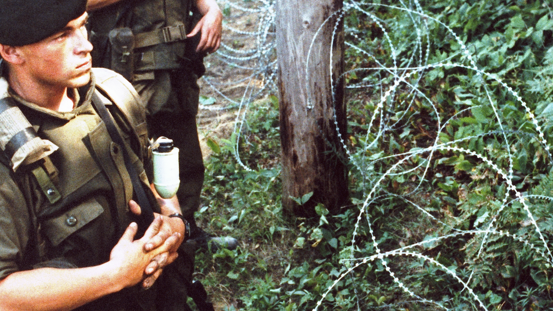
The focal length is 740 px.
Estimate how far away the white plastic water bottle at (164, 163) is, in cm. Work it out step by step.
Edge pixels: (164, 136), (166, 198)
True span ≈ 20.6 cm
Span in pixels = √((166 − 164)² + (198 − 136)²) = 62 px
Distance from the camera = focal length × true span ÷ span in pixels = 740 × 20.6 ÷ 62 = 245.9 cm
